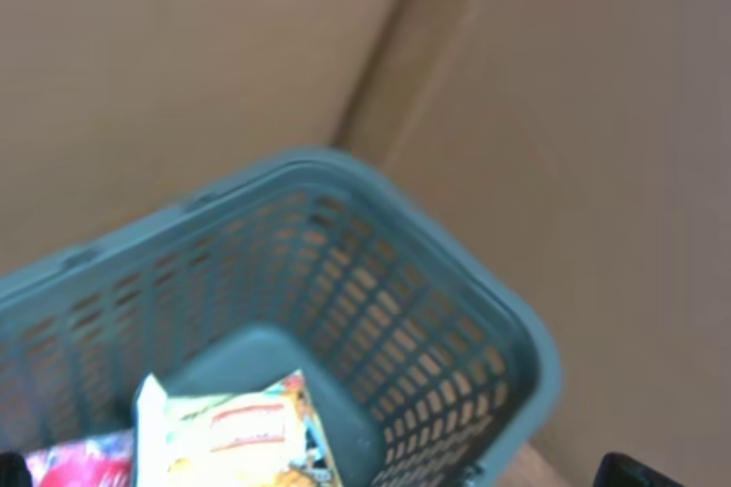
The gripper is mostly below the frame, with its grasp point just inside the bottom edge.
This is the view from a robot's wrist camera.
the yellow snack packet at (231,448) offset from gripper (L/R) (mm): left: 68
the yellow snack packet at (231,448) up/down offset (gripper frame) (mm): down: 283
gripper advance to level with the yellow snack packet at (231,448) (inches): 12.7
